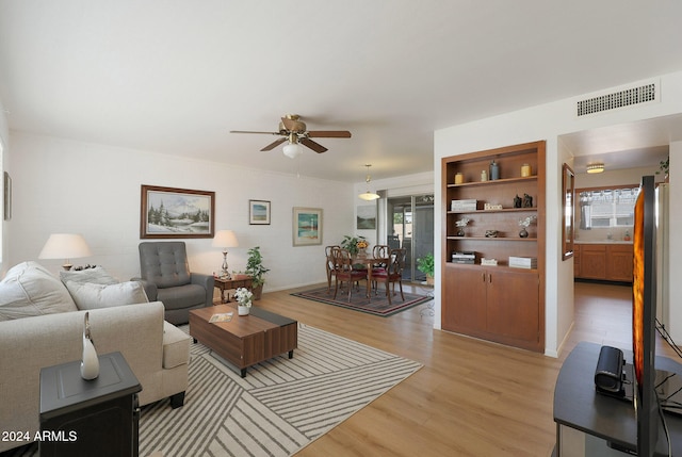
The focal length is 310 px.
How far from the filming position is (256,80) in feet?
8.65

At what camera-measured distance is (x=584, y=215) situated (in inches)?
295

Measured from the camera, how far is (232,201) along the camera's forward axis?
588cm

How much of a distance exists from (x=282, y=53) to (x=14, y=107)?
9.88 ft

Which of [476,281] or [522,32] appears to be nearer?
[522,32]

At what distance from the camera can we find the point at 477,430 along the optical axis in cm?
200

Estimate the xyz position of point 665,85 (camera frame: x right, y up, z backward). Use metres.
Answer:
(2.64, 1.16, -2.56)

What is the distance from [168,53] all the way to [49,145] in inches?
125

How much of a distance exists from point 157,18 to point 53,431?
211 cm

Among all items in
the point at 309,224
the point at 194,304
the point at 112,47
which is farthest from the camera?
the point at 309,224

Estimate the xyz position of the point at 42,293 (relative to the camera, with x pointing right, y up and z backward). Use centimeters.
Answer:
(-178, -39, -187)

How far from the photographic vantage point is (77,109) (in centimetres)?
322

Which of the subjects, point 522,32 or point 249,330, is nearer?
point 522,32

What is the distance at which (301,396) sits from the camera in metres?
2.41

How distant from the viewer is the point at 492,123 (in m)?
3.55

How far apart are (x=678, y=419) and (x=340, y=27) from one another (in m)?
2.34

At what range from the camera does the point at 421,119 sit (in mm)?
3557

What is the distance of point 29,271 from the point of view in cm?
212

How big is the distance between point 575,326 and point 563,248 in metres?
1.44

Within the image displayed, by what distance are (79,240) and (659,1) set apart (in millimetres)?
5561

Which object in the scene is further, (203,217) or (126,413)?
(203,217)

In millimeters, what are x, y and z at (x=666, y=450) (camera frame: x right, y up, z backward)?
(866, -590, -835)

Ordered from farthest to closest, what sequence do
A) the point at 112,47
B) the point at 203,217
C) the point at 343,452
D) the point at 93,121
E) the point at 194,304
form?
1. the point at 203,217
2. the point at 194,304
3. the point at 93,121
4. the point at 112,47
5. the point at 343,452
